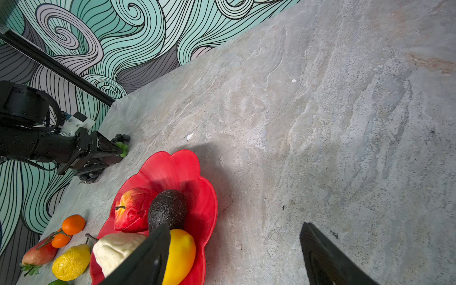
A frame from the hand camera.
Prompt: If you nudge a selection box from the dark avocado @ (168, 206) to the lemon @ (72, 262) on this image using arrow keys, do you press left or right?
(A) left
(B) right
Response: A

Prompt: With x set to the lemon's center column, would img[:, x:] contain the dark avocado's center?
(A) yes
(B) no
Response: A

